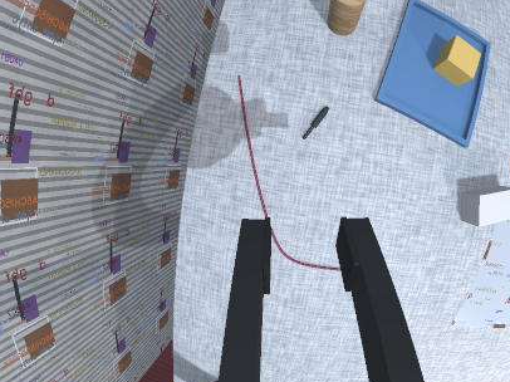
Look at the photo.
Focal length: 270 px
the 3d offset from hand to the tray @ (422, 83) in hand frame right 16.3 cm; up 1.5 cm; forward 21.9 cm
alignment move for the cylinder @ (346, 5)? right 5.6 cm; up 9.3 cm
How deep is the plug @ (317, 121) relative to the fingertips, in the gripper's pointing direction? 20.2 cm
Left of the end effector or right of it, where's the plug @ (317, 121)? right
Forward distance along the gripper's pointing direction, fingertips to the cylinder @ (346, 5)? 20.0 cm
